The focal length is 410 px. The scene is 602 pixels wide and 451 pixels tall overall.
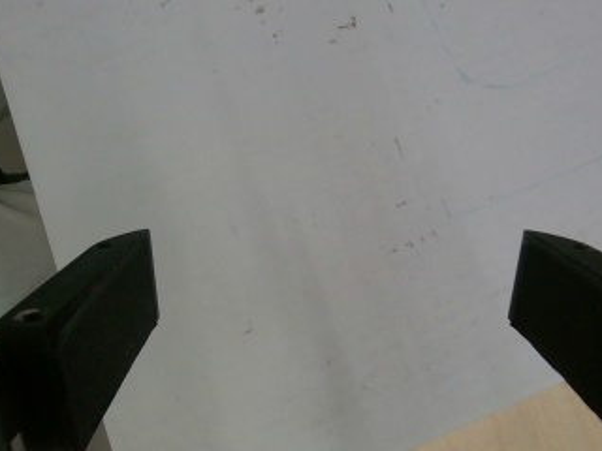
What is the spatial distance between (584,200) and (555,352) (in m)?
0.248

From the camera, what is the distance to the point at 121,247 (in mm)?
86

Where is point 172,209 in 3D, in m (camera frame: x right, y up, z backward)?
(-0.084, 0.010, -0.265)

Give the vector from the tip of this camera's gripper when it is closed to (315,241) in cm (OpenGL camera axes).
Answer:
(0.2, -0.4, -15.5)

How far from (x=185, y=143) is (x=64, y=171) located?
0.264 feet

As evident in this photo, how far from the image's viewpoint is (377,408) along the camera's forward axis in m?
0.253

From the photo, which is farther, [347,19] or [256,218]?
[347,19]

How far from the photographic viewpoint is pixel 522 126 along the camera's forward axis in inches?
11.40

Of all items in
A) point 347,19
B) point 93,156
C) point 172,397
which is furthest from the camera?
point 347,19

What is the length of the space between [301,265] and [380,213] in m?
0.063

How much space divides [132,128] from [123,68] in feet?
0.147

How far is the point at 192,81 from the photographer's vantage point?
280 millimetres

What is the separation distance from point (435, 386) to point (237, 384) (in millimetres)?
123

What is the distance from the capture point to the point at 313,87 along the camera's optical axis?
0.934ft

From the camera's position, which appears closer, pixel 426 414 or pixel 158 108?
pixel 426 414

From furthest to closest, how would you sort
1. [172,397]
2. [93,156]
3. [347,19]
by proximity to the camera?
[347,19]
[93,156]
[172,397]

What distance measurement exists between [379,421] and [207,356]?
113mm

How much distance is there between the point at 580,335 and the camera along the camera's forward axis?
0.257ft

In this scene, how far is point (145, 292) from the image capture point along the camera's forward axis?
0.299ft

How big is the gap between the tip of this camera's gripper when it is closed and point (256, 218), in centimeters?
16.0

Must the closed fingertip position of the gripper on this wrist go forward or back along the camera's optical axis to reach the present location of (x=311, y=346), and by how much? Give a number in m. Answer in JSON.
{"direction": "forward", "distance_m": 0.144}

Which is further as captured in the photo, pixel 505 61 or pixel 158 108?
pixel 505 61

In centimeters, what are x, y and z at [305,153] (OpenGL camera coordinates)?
(0.3, 4.9, -27.7)

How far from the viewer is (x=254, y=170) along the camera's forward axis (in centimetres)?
27.3

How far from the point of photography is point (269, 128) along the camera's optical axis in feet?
0.912

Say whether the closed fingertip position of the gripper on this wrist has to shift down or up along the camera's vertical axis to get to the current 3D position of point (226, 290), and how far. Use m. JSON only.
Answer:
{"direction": "down", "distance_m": 0.035}

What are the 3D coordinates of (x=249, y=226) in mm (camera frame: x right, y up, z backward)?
(-34, -1, -267)
